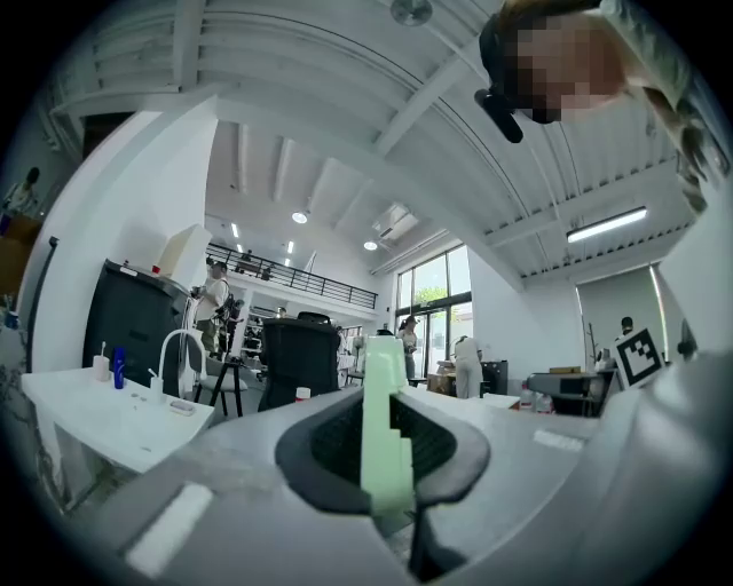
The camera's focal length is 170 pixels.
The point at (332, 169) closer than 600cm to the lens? yes
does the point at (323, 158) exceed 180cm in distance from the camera yes
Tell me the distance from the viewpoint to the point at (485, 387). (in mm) 1438mm
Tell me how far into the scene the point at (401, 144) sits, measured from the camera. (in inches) 45in
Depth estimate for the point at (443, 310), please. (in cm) 465cm
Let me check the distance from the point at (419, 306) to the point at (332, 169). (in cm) 482cm
